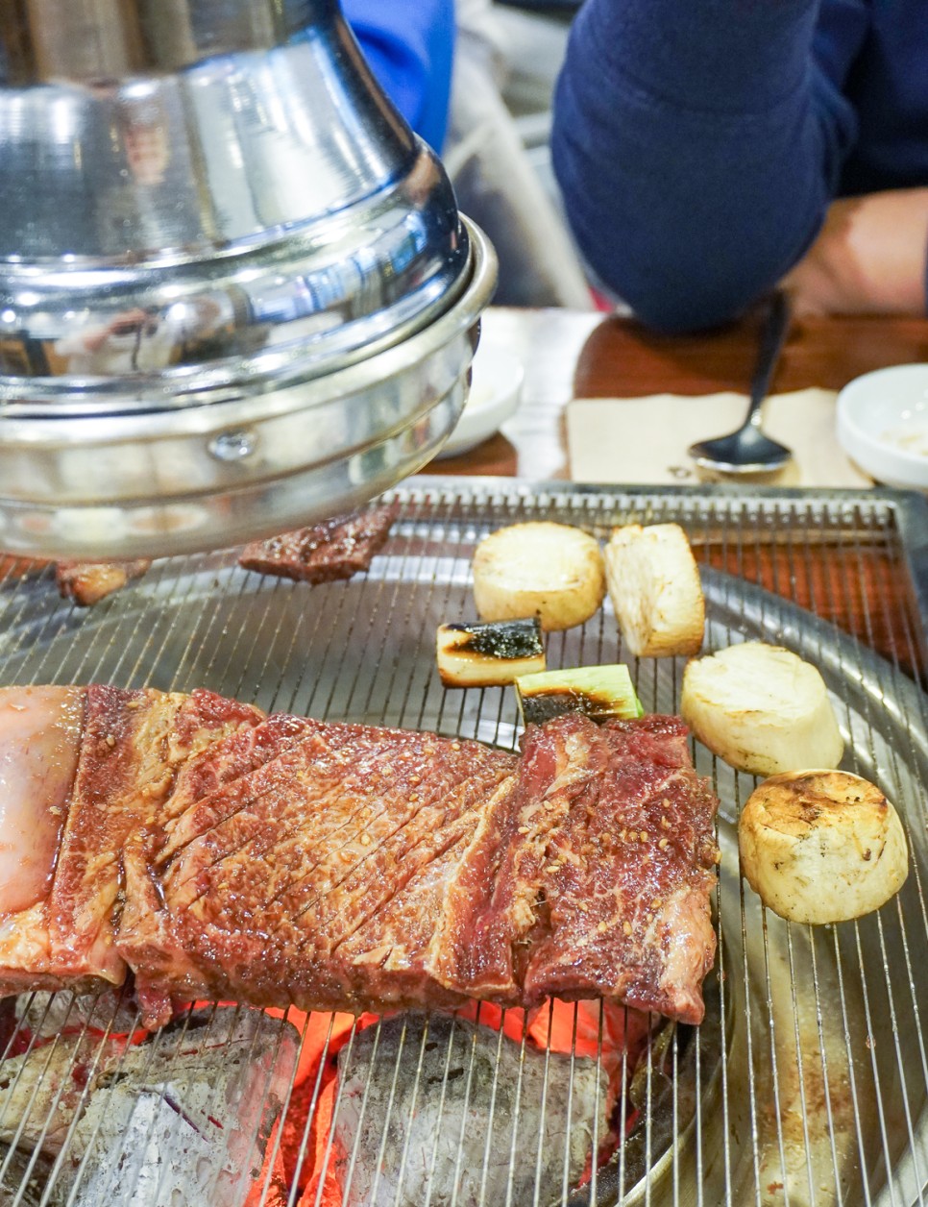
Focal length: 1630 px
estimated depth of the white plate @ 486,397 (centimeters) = 70.1
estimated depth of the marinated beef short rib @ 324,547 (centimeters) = 59.9
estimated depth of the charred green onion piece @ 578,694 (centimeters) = 53.4
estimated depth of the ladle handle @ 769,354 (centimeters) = 75.0
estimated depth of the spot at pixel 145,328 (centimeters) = 32.4
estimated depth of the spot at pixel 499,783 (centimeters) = 50.5
